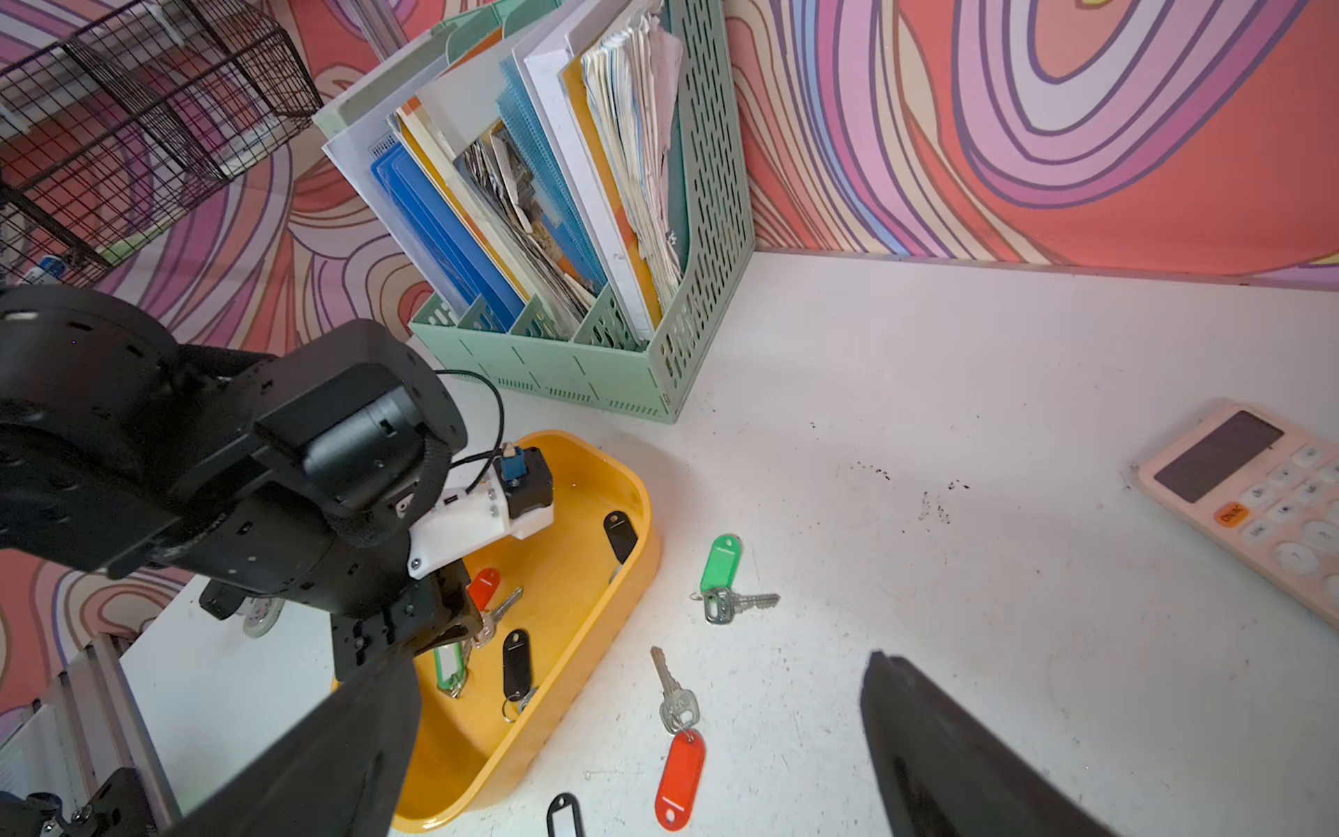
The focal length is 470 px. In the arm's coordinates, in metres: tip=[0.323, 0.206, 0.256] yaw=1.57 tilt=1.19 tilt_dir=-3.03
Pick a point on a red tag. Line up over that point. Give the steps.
Red tag: at (685, 759)
Going straight down, the gripper lands at: (767, 795)
Gap right in the picture ≈ -0.048 m
Gap up in the picture ≈ 0.018 m
Picture right, in the arm's axes = (cos(yaw), sin(yaw)) = (cos(1.57), sin(1.57)) = (0.001, 1.000)
Picture up, in the arm's axes = (-sin(yaw), cos(yaw)) = (-1.000, 0.001)
Move = gap right × picture right + gap up × picture up = -0.048 × (0.001, 1.000) + 0.018 × (-1.000, 0.001) = (-0.018, -0.048) m
New position = tip + move = (0.323, 0.206) + (-0.018, -0.048) = (0.305, 0.158) m
Distance to move = √((-0.018)² + (-0.048)²) = 0.051 m
Lined up already (within 0.02 m)? 0.051 ≥ 0.02, so no
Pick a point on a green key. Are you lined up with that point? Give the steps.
Green key: at (722, 559)
Going straight down, the gripper lands at: (767, 795)
Gap right in the picture ≈ -0.012 m
Gap up in the picture ≈ 0.135 m
Picture right, in the arm's axes = (cos(yaw), sin(yaw)) = (cos(1.57), sin(1.57)) = (0.001, 1.000)
Picture up, in the arm's axes = (-sin(yaw), cos(yaw)) = (-1.000, 0.001)
Move = gap right × picture right + gap up × picture up = -0.012 × (0.001, 1.000) + 0.135 × (-1.000, 0.001) = (-0.135, -0.012) m
New position = tip + move = (0.323, 0.206) + (-0.135, -0.012) = (0.188, 0.194) m
Distance to move = √((-0.135)² + (-0.012)²) = 0.136 m
Lined up (within 0.02 m)? 0.136 ≥ 0.02, so no
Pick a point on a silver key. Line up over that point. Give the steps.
Silver key: at (722, 602)
Going straight down, the gripper lands at: (767, 795)
Gap right in the picture ≈ -0.015 m
Gap up in the picture ≈ 0.105 m
Picture right, in the arm's axes = (cos(yaw), sin(yaw)) = (cos(1.57), sin(1.57)) = (0.001, 1.000)
Picture up, in the arm's axes = (-sin(yaw), cos(yaw)) = (-1.000, 0.001)
Move = gap right × picture right + gap up × picture up = -0.015 × (0.001, 1.000) + 0.105 × (-1.000, 0.001) = (-0.105, -0.015) m
New position = tip + move = (0.323, 0.206) + (-0.105, -0.015) = (0.218, 0.191) m
Distance to move = √((-0.105)² + (-0.015)²) = 0.106 m
Lined up already (within 0.02 m)? 0.106 ≥ 0.02, so no
